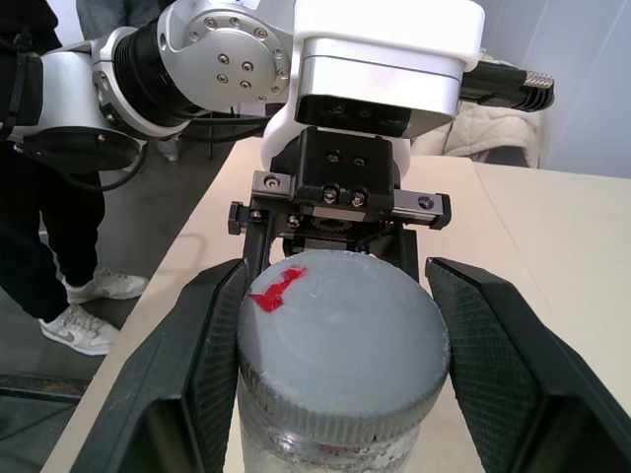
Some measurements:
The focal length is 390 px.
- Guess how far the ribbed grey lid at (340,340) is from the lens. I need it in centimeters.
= 8.1
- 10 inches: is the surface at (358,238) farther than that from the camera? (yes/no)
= No
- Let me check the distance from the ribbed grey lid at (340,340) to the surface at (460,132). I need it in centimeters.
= 89.4
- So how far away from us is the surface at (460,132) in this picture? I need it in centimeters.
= 86.7
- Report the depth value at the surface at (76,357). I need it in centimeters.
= 98.3
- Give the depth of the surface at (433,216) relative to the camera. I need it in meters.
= 0.152
